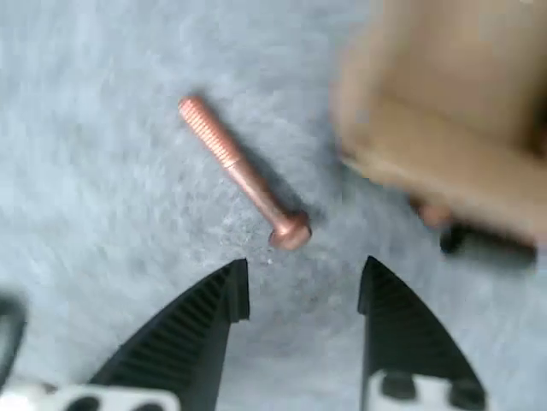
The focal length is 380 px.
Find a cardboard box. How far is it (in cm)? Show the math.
Pixel: (444, 112)
Endpoints: (333, 122), (534, 122)
Apparent size = 534 - 333 = 201 px
Real size ≈ 7.4 cm
Distance from the camera = focal length * real size / apparent size = 380 * 7.4 / 201 = 14.0 cm
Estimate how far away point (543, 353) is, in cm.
20.9
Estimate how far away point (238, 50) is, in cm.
13.8
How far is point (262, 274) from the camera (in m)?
0.19
